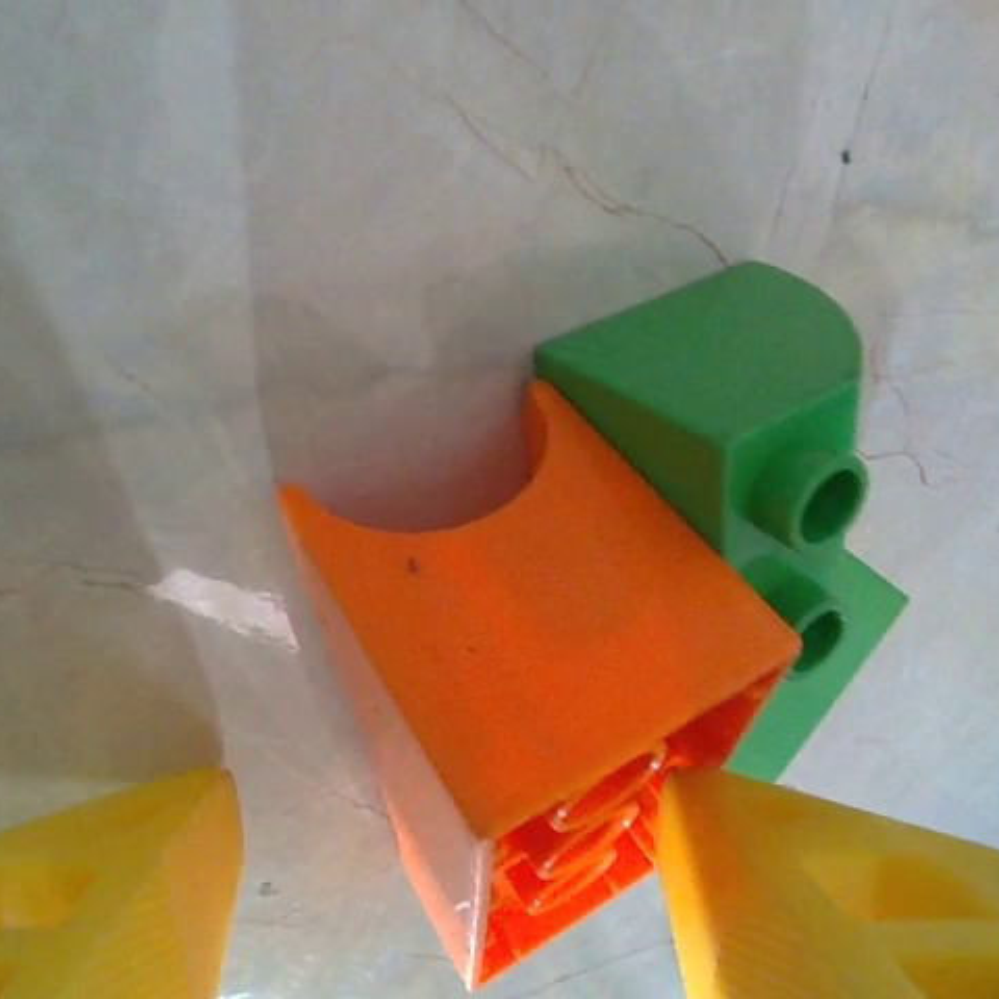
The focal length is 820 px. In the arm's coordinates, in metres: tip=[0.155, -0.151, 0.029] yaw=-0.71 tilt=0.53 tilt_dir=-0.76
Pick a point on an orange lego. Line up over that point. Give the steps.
Orange lego: at (558, 650)
Where the gripper would land: (448, 811)
Gap right in the image: about 0.000 m
Gap up in the image: about 0.034 m
Image right, in the arm's axes = (cos(yaw), sin(yaw)) = (cos(-0.71), sin(-0.71)) = (0.758, -0.652)
Image up, in the arm's axes = (-sin(yaw), cos(yaw)) = (0.652, 0.758)
Move = gap right * image right + gap up * image up = 0.000 * (0.758, -0.652) + 0.034 * (0.652, 0.758) = (0.022, 0.026) m
Target = tip + move = (0.155, -0.151) + (0.022, 0.026) = (0.177, -0.125) m
Distance to move = sqrt(0.022^2 + 0.026^2) = 0.034 m
Already lined up (within 0.02 m)? 0.034 >= 0.02, so no
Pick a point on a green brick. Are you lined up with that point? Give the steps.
Green brick: at (719, 383)
Where the gripper would land: (448, 811)
Gap right in the image: about 0.024 m
Gap up in the image: about 0.049 m
Image right, in the arm's axes = (cos(yaw), sin(yaw)) = (cos(-0.71), sin(-0.71)) = (0.758, -0.652)
Image up, in the arm's axes = (-sin(yaw), cos(yaw)) = (0.652, 0.758)
Move = gap right * image right + gap up * image up = 0.024 * (0.758, -0.652) + 0.049 * (0.652, 0.758) = (0.050, 0.021) m
Target = tip + move = (0.155, -0.151) + (0.050, 0.021) = (0.205, -0.130) m
Distance to move = sqrt(0.050^2 + 0.021^2) = 0.054 m
Lined up (within 0.02 m)? 0.054 >= 0.02, so no
